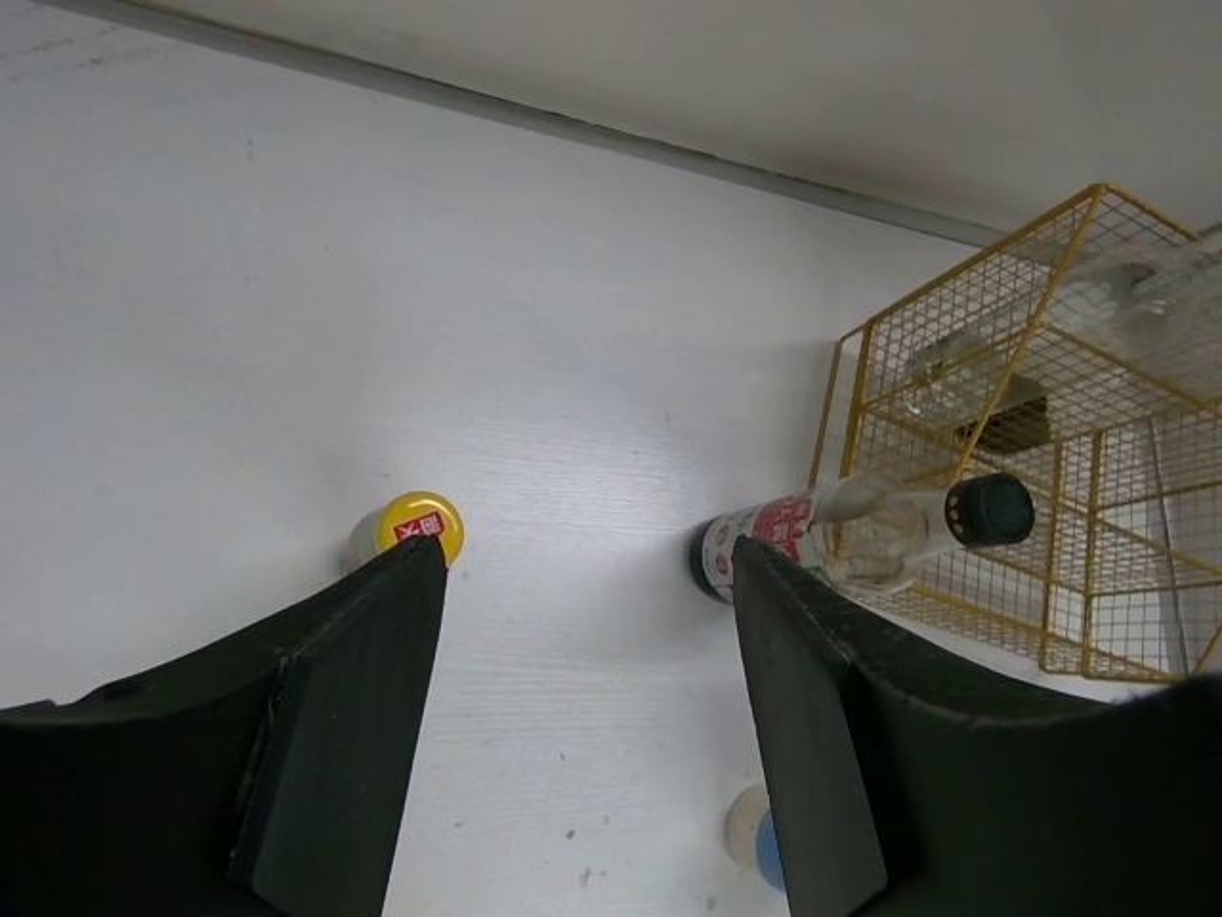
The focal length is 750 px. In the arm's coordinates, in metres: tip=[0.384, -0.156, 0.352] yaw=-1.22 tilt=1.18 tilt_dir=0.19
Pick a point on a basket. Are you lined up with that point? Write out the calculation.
Basket: at (995, 371)
Spot straight below the gripper: (411, 632)
Offset right in the image ≈ 0.330 m
Offset up in the image ≈ 0.154 m
Image right, in the arm's axes = (cos(yaw), sin(yaw)) = (cos(-1.22), sin(-1.22)) = (0.344, -0.939)
Image up, in the arm's axes = (-sin(yaw), cos(yaw)) = (0.939, 0.344)
Move = offset right × image right + offset up × image up = 0.330 × (0.344, -0.939) + 0.154 × (0.939, 0.344) = (0.258, -0.257) m
Target = tip + move = (0.384, -0.156) + (0.258, -0.257) = (0.642, -0.413) m
Length of the move = √(0.258² + (-0.257)²) = 0.364 m
Lined up (within 0.02 m)? 0.364 ≥ 0.02, so no
